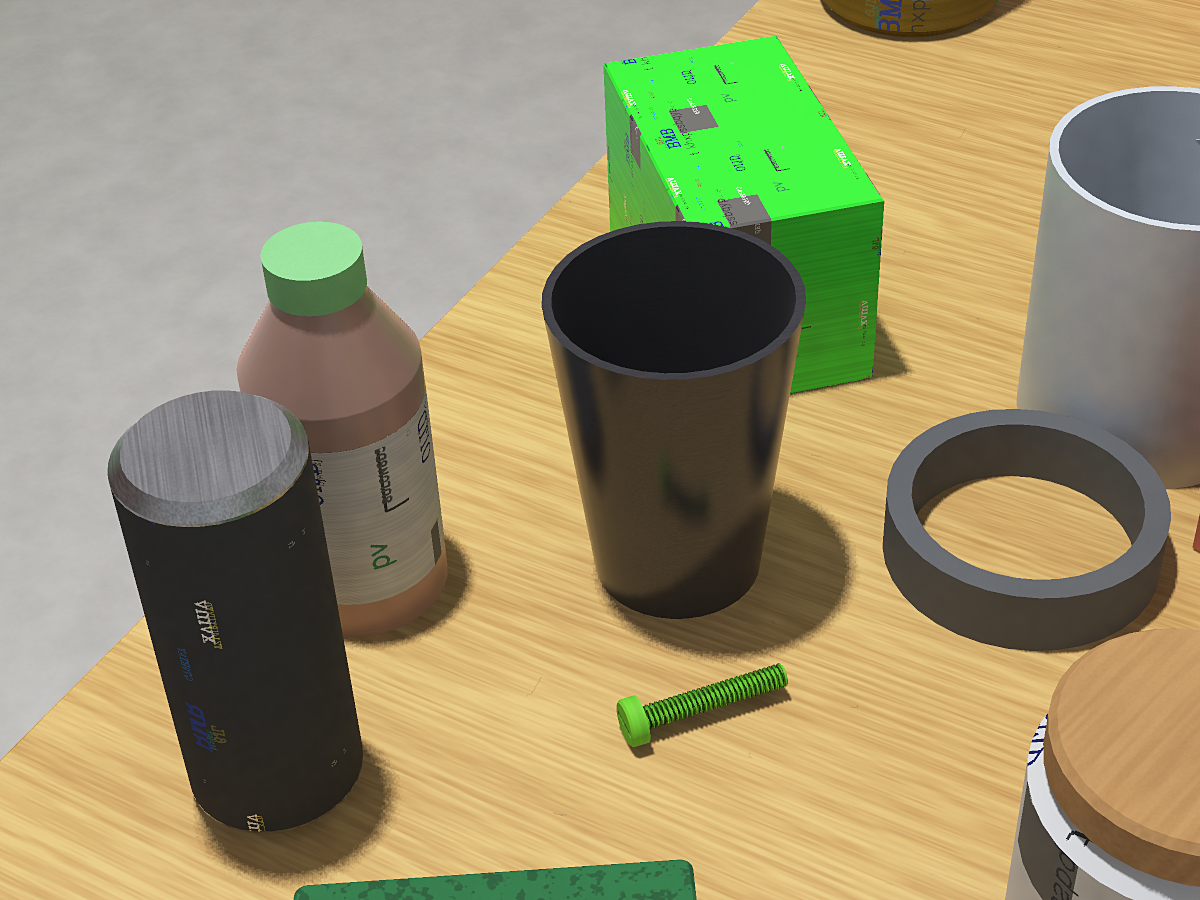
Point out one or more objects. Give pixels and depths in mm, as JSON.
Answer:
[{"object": "can", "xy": [240, 606], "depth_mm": 527}, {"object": "bolt", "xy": [693, 702], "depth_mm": 613}]

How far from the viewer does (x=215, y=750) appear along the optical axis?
56.6 centimetres

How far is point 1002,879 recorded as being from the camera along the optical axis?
57.1cm

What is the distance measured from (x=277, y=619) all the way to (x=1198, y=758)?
240mm

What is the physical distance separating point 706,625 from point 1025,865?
0.582 ft

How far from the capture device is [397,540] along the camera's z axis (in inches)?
24.90

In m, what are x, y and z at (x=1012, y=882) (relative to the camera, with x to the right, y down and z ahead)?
(0.107, 0.112, 0.512)

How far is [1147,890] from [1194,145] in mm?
326

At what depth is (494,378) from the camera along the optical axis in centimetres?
75.3

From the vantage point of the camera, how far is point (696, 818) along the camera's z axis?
0.592 metres

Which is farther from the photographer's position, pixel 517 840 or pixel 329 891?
pixel 517 840

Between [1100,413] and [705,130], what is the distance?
17.6cm

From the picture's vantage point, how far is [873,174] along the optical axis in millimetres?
848

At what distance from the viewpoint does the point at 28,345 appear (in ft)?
6.484

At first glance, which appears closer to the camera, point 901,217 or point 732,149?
point 732,149

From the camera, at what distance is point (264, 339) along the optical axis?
1.954 ft

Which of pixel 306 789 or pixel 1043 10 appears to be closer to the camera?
pixel 306 789

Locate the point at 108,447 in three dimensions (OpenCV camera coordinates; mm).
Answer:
(-459, -2, 1853)
